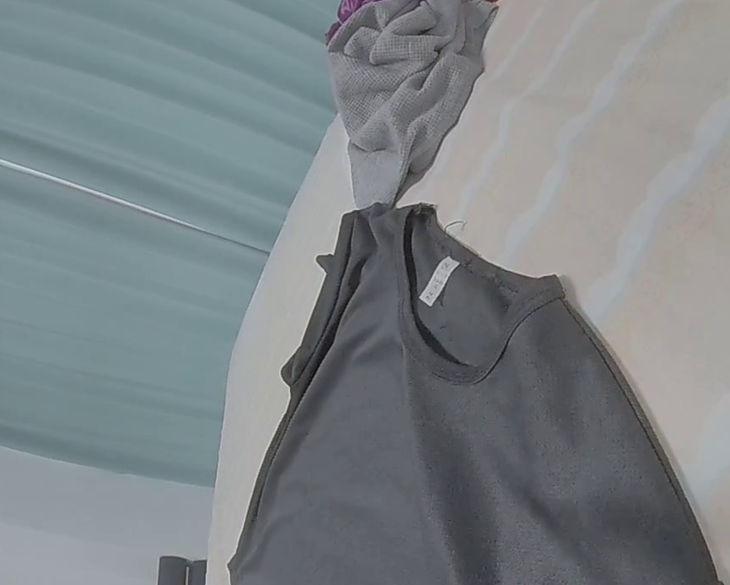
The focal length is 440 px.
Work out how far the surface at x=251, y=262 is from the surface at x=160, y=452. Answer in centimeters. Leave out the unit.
136.0
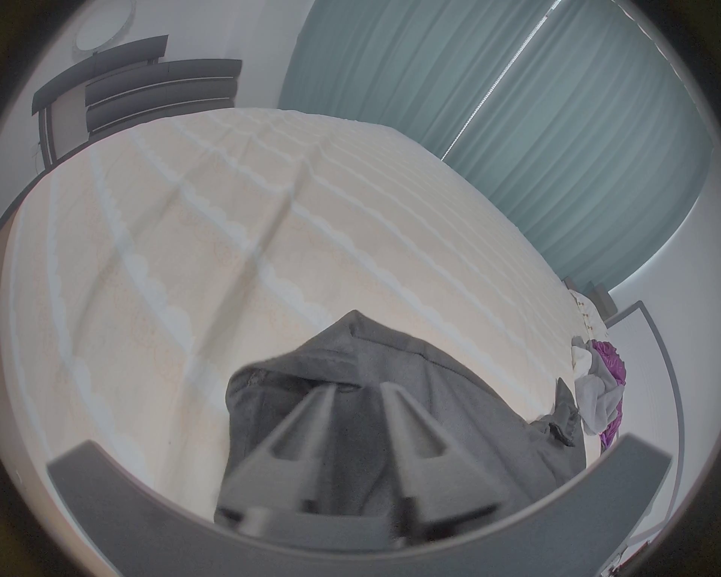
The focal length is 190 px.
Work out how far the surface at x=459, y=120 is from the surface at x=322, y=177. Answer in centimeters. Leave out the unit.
132.2
